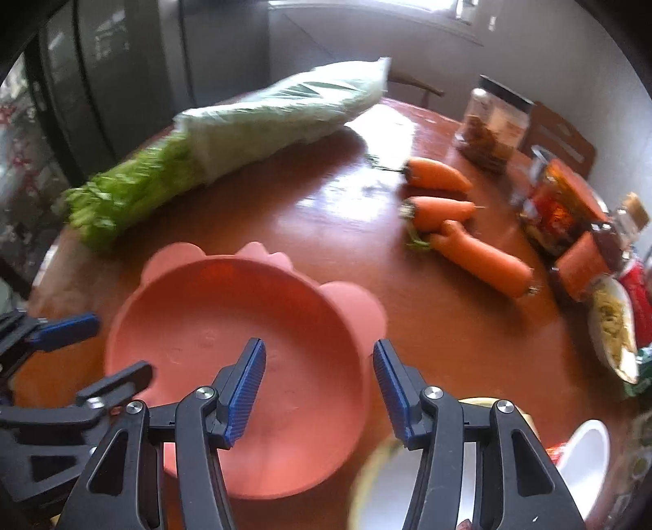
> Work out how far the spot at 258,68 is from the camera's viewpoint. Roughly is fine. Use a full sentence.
The spot at 258,68 has a depth from the camera of 77 centimetres.
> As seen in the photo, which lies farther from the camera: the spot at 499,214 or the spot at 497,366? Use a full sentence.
Between the spot at 499,214 and the spot at 497,366, the one lying at greater depth is the spot at 499,214.
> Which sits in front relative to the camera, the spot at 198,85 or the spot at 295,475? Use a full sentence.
The spot at 198,85 and the spot at 295,475 differ in depth, and the closer of them is the spot at 295,475.
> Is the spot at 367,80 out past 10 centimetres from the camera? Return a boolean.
True
